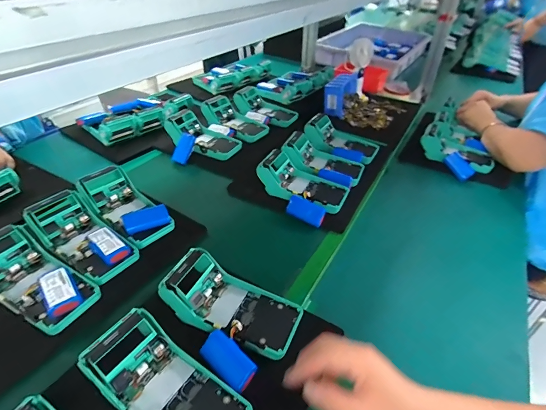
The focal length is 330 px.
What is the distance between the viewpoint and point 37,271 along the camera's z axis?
0.483 meters

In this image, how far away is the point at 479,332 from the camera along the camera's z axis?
38.00 inches

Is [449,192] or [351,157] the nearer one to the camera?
[351,157]

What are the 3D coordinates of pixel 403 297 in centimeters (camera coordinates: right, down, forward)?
(41.5, 29.4, 104.1)

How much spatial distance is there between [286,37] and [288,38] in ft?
0.074

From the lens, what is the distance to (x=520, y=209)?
766 mm

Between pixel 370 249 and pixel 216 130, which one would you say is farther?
pixel 370 249

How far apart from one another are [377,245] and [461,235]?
0.756ft

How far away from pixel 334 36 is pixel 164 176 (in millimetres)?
1100

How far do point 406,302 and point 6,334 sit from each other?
3.226 feet

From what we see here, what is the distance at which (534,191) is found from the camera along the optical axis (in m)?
0.729

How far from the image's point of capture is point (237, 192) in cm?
67.4

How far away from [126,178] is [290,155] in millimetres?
309

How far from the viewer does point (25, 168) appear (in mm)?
729

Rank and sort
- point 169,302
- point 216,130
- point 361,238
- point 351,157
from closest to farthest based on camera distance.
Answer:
point 169,302 → point 351,157 → point 216,130 → point 361,238

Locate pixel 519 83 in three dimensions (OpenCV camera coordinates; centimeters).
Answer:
(105.5, -51.8, 138.2)

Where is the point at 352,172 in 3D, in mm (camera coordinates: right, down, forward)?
(174, -71, 719)

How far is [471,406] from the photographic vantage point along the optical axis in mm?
307

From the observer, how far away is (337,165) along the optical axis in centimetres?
72.5

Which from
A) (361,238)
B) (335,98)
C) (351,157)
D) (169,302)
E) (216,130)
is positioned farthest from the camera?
(361,238)

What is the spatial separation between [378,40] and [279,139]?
1007 mm

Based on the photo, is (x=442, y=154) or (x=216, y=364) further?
(x=442, y=154)

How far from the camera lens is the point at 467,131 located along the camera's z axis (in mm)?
888
